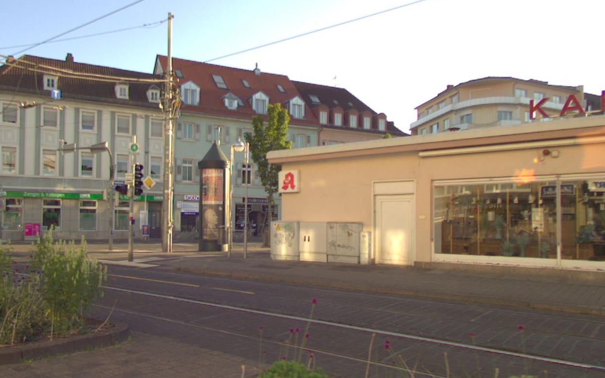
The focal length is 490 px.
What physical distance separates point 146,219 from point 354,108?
28483 millimetres

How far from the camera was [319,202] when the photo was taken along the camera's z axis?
17.8 m

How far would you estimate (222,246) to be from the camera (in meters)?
23.4

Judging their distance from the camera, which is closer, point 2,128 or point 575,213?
point 575,213

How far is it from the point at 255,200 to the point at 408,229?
31033 mm

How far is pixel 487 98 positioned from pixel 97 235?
171 ft

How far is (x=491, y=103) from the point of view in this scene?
2657 inches

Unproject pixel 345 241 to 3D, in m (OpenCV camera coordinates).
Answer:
(1.40, 1.74, 16.69)

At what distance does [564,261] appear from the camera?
13747mm

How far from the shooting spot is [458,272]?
1482 centimetres

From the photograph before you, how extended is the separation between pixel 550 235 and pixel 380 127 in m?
42.5

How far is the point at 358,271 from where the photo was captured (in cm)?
1452

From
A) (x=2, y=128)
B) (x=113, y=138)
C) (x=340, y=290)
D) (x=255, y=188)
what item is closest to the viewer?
(x=340, y=290)

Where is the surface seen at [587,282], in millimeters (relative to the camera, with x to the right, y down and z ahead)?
(6768, 2208, 12687)

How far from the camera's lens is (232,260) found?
58.7ft

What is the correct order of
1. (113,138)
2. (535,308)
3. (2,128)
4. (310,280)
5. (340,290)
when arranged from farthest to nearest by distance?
(113,138) → (2,128) → (310,280) → (340,290) → (535,308)

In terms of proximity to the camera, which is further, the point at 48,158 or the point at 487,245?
the point at 48,158

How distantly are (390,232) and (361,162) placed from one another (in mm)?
2467

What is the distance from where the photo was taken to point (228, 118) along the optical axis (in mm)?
45200

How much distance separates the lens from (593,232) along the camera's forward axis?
13.9m

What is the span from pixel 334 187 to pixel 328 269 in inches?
139

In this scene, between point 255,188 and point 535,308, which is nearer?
point 535,308

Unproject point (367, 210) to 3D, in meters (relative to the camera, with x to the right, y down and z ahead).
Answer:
(2.12, 0.70, 16.78)
